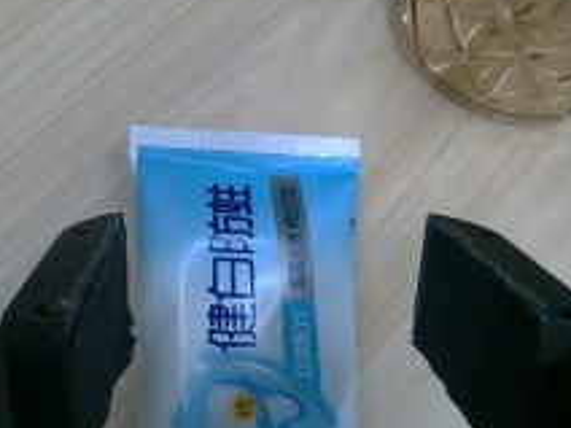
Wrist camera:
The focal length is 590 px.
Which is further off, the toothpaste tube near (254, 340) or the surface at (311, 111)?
The surface at (311, 111).
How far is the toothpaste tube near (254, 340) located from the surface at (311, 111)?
Approx. 7.1cm.
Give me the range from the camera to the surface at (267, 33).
Approx. 17.0cm.
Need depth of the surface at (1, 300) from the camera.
Approx. 13.6cm.
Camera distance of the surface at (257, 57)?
Approx. 16.7cm.
